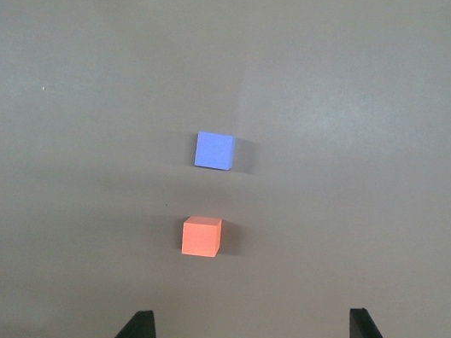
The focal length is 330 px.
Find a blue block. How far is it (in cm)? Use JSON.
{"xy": [214, 147], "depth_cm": 57.9}
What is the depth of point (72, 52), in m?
0.614
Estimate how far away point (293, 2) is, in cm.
59.8
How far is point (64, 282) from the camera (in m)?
0.686
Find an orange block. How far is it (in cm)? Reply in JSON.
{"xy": [201, 238], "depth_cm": 60.5}
